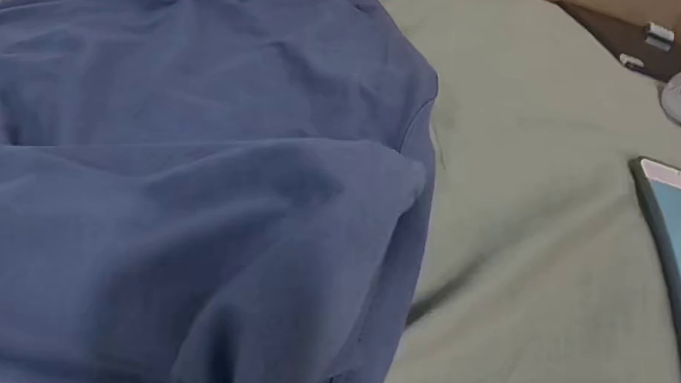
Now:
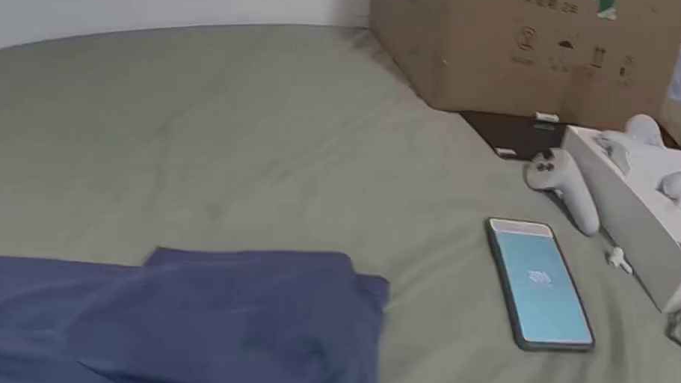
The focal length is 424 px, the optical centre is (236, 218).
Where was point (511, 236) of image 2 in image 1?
[671, 191]
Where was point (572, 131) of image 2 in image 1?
out of view
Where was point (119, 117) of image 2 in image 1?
out of view
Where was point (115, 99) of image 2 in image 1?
out of view
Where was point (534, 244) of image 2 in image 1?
out of view
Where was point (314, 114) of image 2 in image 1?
out of view
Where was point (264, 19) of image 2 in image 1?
out of view
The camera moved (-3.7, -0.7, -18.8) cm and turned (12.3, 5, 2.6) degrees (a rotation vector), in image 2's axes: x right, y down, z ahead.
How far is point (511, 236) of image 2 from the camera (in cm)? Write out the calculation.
Same point in image 1: (671, 191)
Lens distortion: too large to triangulate
Depth ≈ 36.9 cm
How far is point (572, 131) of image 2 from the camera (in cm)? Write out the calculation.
Same point in image 1: out of view, so can't triangulate
Depth ≈ 44.3 cm
